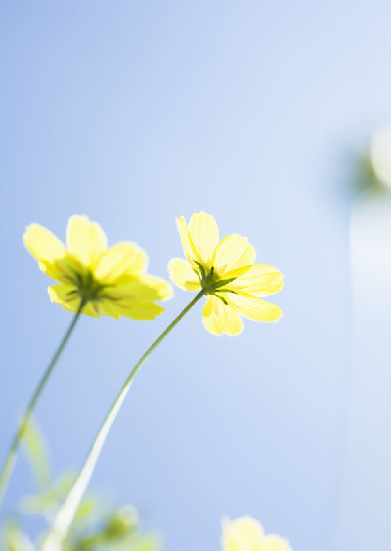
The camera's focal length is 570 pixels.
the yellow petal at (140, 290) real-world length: 0.03 m.
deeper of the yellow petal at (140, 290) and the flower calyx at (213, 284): The flower calyx.
